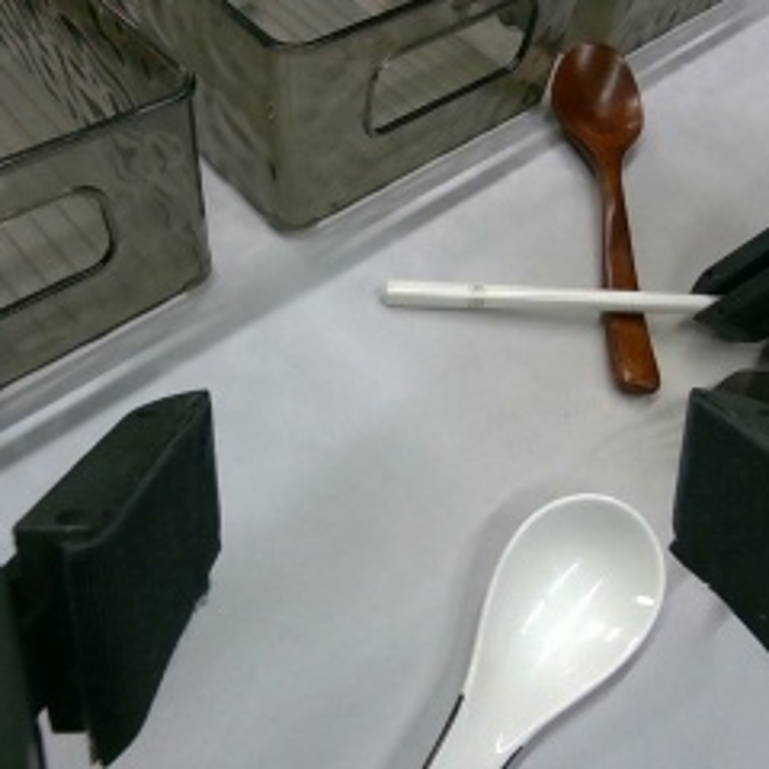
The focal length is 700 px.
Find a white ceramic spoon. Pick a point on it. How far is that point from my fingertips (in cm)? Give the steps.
Where the fingertips would meet: at (452, 431), depth ≈ 11.4 cm
White ceramic spoon: at (555, 616), depth ≈ 18.6 cm
Ahead = object depth − fingertip depth = 18.6 − 11.4 = 7.2 cm
Right of the fingertips ≈ 3.4 cm
Down from the fingertips ≈ 5.4 cm
Straight-line distance = √(ahead² + right² + down²) = √(7.2² + 3.4² + 5.4²) = 9.6 cm
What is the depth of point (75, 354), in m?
0.222
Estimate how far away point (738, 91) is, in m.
0.344
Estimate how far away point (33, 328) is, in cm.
20.1
